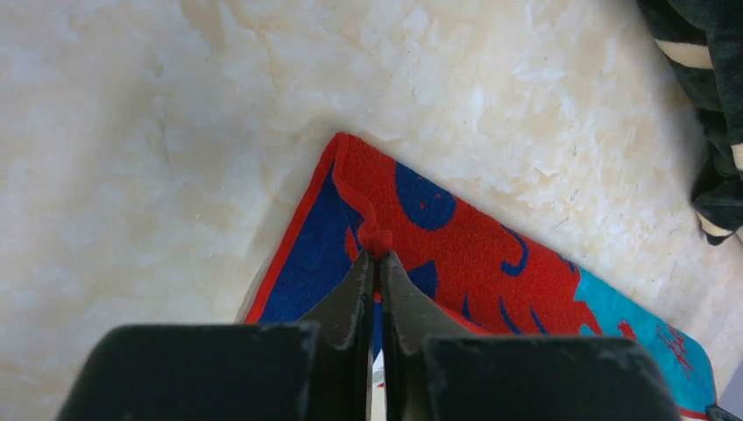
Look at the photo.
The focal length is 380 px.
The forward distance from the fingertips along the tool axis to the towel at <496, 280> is 2.4 inches.
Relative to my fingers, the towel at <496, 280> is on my right.
